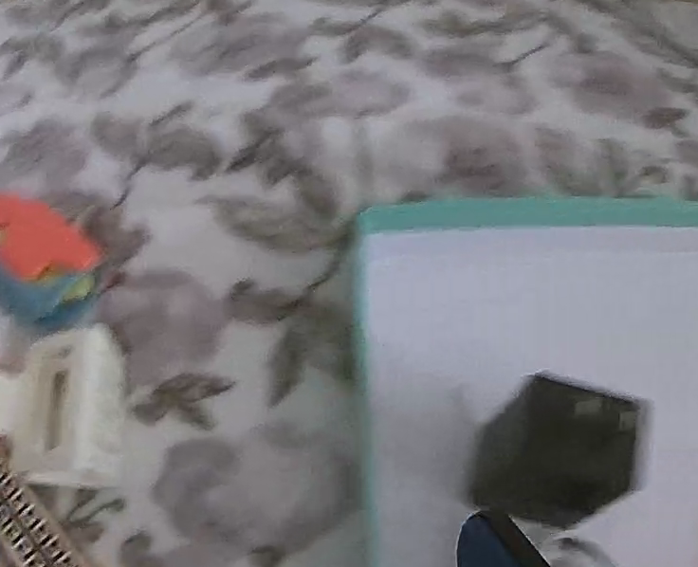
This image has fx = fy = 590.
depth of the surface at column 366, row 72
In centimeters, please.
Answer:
About 29.2 centimetres.
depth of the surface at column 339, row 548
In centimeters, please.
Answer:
Roughly 17.4 centimetres.
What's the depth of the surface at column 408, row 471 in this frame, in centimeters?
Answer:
The camera is 18.6 centimetres from the surface at column 408, row 471.
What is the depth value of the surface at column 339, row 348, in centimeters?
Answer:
The camera is 21.1 centimetres from the surface at column 339, row 348.
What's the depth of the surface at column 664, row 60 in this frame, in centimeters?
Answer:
Looks like 31.6 centimetres.
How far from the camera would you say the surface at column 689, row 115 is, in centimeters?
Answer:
28.9 centimetres, roughly.
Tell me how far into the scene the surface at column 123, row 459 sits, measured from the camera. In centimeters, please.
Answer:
Depth: 18.7 centimetres.
